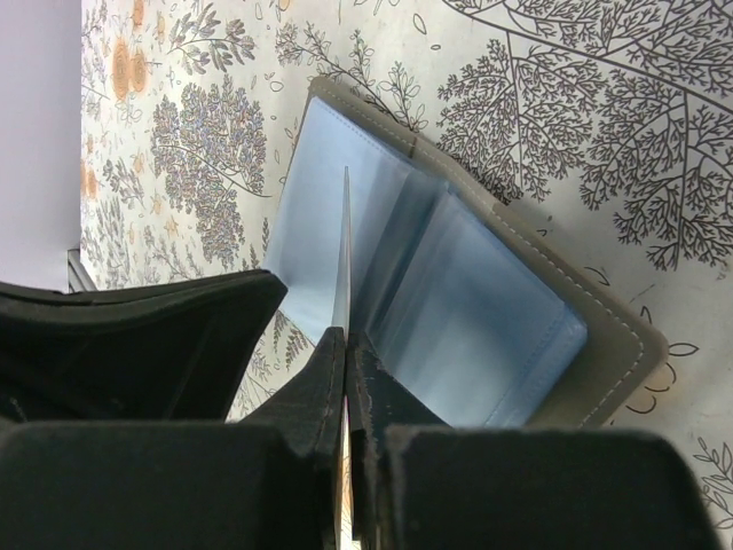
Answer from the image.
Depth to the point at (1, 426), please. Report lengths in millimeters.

117 millimeters

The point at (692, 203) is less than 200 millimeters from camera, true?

Yes

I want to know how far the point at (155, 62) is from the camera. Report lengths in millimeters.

330 millimeters

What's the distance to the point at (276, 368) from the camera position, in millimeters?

255 millimeters

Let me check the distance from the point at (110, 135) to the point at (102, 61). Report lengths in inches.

2.5 inches

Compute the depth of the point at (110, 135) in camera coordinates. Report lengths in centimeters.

41.6 centimeters

